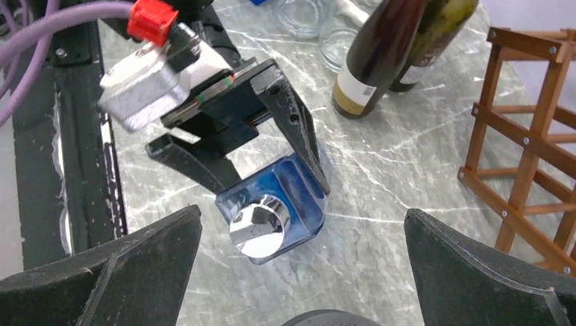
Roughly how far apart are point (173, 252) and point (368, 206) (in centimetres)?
42.6

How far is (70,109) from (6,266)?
0.721 ft

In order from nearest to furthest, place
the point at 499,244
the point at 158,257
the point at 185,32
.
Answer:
the point at 158,257, the point at 185,32, the point at 499,244

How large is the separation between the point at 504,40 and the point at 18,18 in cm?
68.4

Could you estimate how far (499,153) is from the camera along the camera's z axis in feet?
1.870

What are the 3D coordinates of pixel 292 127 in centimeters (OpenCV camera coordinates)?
(0.4, -2.7, 26.7)

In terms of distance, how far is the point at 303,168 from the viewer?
27.9cm

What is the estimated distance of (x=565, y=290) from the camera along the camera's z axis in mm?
57

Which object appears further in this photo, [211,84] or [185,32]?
[211,84]

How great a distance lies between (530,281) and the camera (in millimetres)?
67

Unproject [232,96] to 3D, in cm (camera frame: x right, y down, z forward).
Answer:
(-3.8, -4.6, 24.9)

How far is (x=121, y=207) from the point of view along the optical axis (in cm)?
48.5

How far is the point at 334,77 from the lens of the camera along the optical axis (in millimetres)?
589

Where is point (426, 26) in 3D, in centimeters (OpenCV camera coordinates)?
(18.2, -17.8, 44.8)

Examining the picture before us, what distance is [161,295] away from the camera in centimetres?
11.5

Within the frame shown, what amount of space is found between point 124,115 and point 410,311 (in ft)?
1.465

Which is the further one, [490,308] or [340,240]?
[340,240]

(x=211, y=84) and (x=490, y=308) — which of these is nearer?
(x=490, y=308)

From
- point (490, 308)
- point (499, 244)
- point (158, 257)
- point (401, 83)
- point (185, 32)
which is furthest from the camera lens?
point (401, 83)

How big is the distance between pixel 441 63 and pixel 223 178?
20.06 inches

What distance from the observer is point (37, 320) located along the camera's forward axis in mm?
66

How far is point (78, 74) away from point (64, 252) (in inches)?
10.27

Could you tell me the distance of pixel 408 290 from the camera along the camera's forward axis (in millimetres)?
480
